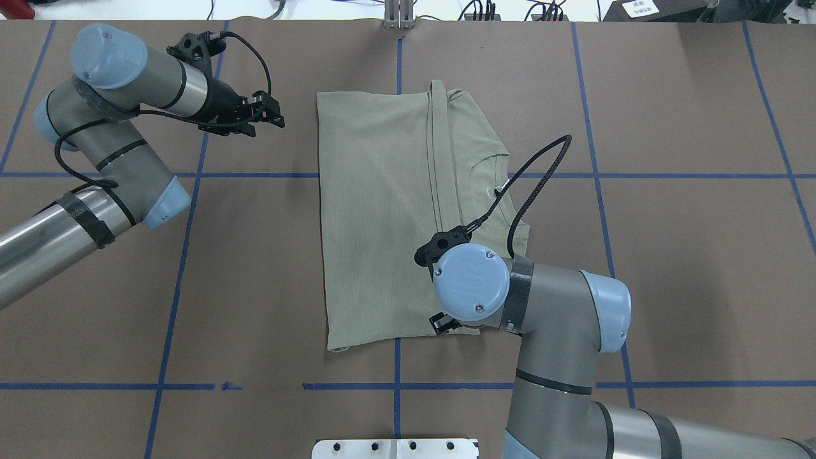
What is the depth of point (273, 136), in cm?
93.0
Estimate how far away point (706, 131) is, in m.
0.938
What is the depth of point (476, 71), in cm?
99.0
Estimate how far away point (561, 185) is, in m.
0.895
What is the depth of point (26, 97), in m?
0.946
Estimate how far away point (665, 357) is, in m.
0.784
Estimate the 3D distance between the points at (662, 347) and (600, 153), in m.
0.394
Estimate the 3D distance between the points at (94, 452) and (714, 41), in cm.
147.9
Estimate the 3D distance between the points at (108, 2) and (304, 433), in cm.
123.5
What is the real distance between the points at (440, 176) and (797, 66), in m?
0.863
